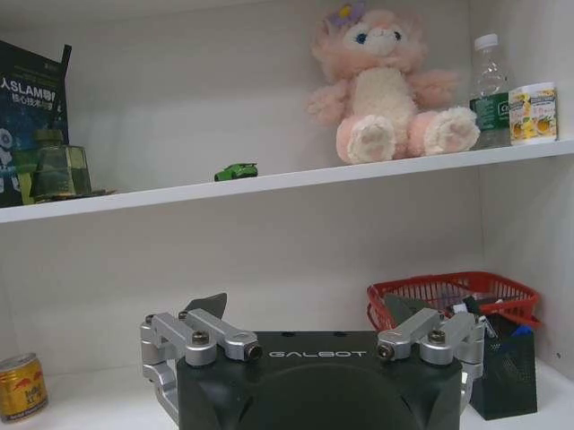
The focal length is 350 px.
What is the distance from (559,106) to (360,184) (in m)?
0.321

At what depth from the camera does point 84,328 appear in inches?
27.78

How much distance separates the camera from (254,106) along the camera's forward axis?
66.2 cm

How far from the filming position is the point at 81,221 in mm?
685

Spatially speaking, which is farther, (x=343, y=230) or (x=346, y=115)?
(x=343, y=230)

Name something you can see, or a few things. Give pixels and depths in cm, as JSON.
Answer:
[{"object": "tiny green toy car", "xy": [235, 171], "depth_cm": 50.5}]

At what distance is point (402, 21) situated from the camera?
567mm

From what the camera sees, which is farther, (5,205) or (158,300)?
(158,300)

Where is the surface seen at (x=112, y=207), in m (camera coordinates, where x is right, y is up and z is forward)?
(-0.222, 0.016, 0.443)

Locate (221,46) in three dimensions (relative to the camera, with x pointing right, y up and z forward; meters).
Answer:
(-0.123, 0.323, 0.649)

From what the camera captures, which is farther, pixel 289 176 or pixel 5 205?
pixel 5 205

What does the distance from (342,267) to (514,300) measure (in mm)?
291

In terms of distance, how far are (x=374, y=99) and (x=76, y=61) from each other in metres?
0.549

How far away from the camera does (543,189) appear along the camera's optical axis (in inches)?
20.39

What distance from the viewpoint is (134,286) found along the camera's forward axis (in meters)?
0.698

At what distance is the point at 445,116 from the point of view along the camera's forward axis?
18.26 inches

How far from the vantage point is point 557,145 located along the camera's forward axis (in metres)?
0.442

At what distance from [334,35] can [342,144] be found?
0.696 ft
